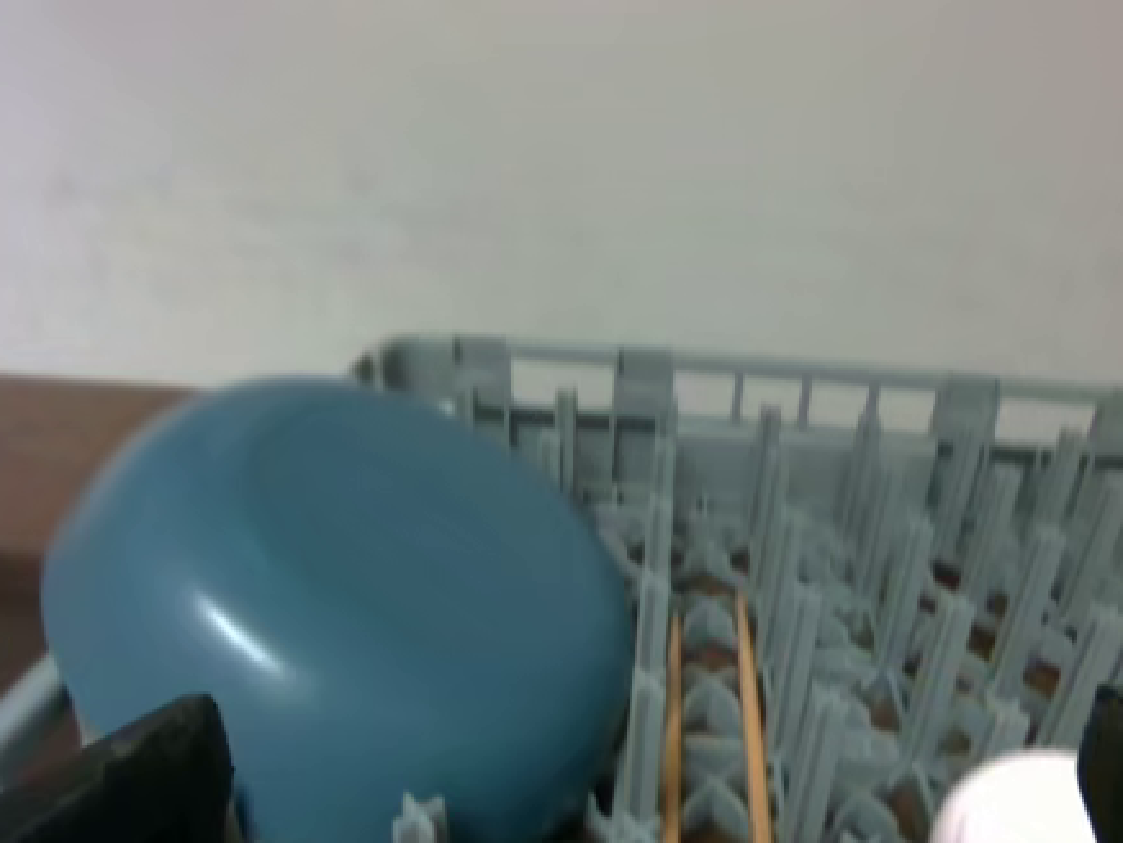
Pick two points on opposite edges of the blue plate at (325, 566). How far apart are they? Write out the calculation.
Physical size ≈ 17.9 cm
Edge pixels: (114, 462), (589, 786)
Apparent size = √((589 - 114)² + (786 - 462)²) = 575 px
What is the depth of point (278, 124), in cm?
55.2
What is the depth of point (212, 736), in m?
0.087
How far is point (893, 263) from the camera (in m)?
0.584
